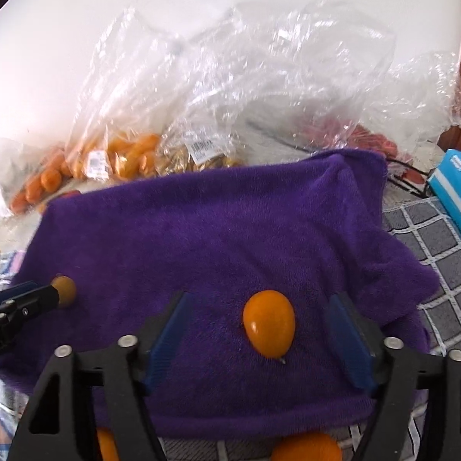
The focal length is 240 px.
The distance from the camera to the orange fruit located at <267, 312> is 5.3 inches.
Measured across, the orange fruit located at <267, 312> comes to 1.2 inches.
